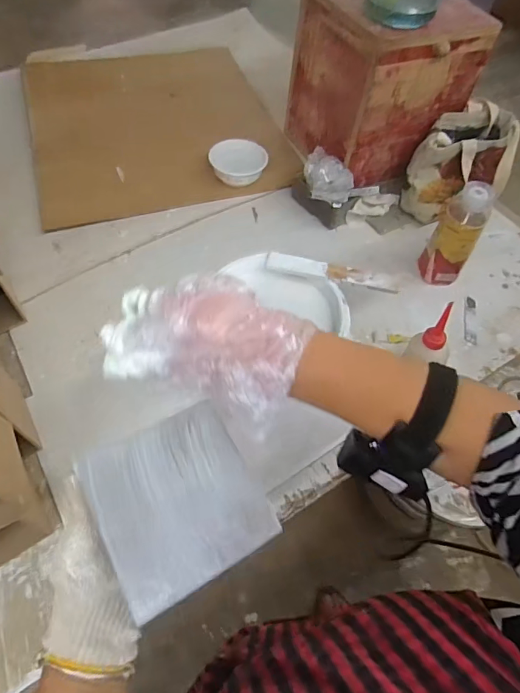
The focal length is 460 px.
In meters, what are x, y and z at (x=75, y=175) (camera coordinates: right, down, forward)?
(-0.373, -0.348, 0.908)

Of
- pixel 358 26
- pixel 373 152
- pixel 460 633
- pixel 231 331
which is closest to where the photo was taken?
pixel 460 633

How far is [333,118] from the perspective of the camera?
83.4 centimetres

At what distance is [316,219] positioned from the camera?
0.893 metres

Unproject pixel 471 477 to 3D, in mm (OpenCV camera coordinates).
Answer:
(145, 89, 325)

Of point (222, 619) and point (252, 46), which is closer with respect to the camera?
point (222, 619)

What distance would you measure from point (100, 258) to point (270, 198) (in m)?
0.348

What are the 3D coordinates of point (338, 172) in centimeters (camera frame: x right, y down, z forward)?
(14.8, -33.0, 84.2)

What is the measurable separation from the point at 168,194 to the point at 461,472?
2.623 feet

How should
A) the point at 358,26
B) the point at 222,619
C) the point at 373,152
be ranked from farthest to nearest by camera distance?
the point at 222,619 > the point at 373,152 > the point at 358,26

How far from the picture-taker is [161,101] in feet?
3.252

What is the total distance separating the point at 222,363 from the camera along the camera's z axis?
324 mm

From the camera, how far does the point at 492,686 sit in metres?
0.230

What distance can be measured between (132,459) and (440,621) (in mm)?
217

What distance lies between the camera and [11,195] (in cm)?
84.1

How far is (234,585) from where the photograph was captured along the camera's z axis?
116.2cm

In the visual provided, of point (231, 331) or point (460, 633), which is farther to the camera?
point (231, 331)

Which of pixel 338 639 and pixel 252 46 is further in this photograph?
pixel 252 46

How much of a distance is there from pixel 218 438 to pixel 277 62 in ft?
4.108

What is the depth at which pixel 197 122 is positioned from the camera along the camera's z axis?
987 mm

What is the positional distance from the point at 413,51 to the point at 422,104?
4.90 inches

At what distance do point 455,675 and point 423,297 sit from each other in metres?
0.667

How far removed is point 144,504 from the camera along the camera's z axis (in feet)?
1.064
